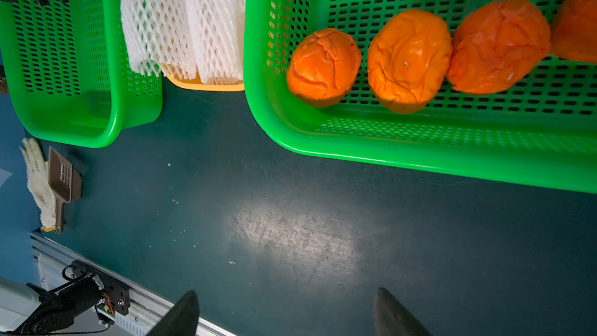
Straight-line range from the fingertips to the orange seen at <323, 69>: 179 mm.
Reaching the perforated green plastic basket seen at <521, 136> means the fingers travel 197 mm to the right, 37 mm up and 118 mm forward.
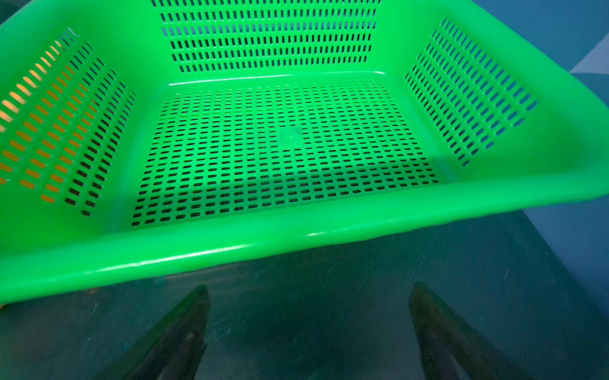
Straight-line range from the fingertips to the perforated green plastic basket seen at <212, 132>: 198 mm.
